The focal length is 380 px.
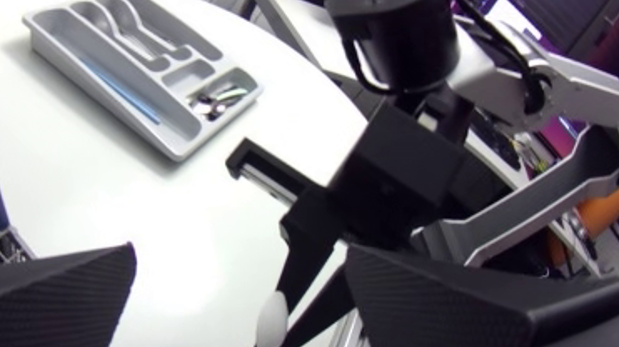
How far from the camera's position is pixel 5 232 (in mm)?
198

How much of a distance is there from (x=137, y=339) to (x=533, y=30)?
1.775 meters

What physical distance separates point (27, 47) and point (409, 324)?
25.82 inches

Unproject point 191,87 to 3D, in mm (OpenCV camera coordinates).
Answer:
(-182, -134, 555)

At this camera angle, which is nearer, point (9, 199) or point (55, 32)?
point (9, 199)

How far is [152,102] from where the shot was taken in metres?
0.527

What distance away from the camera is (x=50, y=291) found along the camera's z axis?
0.057 meters

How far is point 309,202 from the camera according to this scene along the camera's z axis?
19.4 cm

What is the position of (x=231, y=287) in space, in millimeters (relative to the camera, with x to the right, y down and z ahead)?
(-88, 134, 419)

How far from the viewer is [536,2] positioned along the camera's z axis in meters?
2.244

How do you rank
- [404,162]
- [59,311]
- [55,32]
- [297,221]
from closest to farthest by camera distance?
[59,311] < [404,162] < [297,221] < [55,32]

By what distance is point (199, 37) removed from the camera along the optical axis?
26.17 inches

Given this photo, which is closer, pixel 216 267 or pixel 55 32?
pixel 216 267

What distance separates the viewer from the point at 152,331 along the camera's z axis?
0.332 meters

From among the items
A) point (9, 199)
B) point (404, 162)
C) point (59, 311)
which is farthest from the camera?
point (9, 199)

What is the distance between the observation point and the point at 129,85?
52.4 cm

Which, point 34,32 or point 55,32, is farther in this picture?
point 55,32

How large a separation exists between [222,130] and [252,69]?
0.241 m

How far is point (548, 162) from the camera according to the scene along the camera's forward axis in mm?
1784

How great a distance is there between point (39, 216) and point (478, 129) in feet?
4.898

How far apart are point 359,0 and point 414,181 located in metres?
0.098

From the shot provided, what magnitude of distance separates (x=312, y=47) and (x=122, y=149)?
73.1 centimetres

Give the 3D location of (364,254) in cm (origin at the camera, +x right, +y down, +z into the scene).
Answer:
(1.6, 2.2, 10.2)
